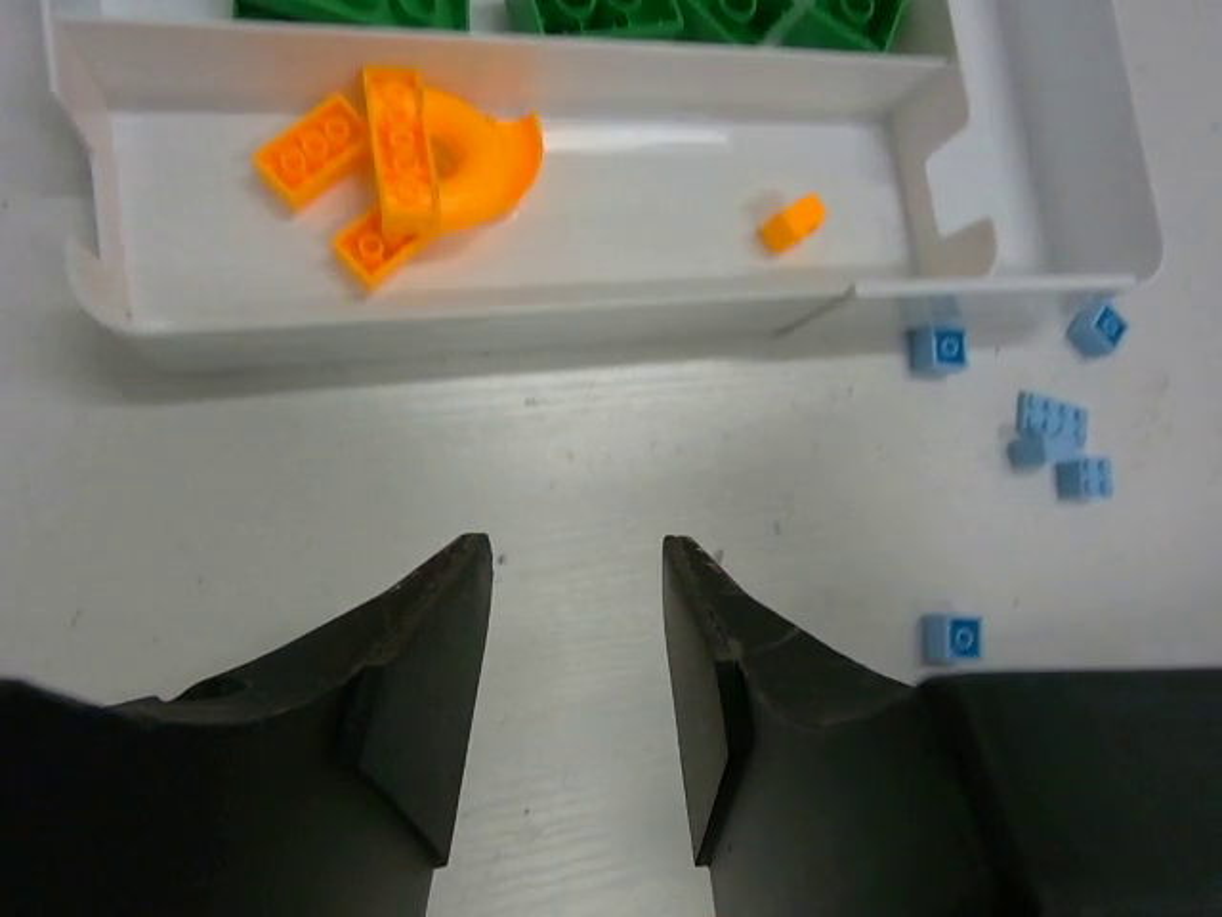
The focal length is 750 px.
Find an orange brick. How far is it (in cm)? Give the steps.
Pixel: (319, 151)
Opposite edges: (273, 186), (362, 117)
Size in the image = √((362 - 273)² + (186 - 117)²) = 113 px
True size ≈ 3.3 cm
Distance = focal length × true size / size in the image = 750 × 3.3 / 113 = 21.9 cm
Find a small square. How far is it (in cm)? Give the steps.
Pixel: (951, 639)
Opposite edges: (923, 639), (980, 639)
Size in the image = 980 - 923 = 57 px
True size ≈ 1.9 cm
Distance = focal length × true size / size in the image = 750 × 1.9 / 57 = 25.0 cm
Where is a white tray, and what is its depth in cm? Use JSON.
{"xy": [974, 161], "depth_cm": 29.3}
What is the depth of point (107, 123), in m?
0.199
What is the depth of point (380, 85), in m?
0.207
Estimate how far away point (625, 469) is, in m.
0.237
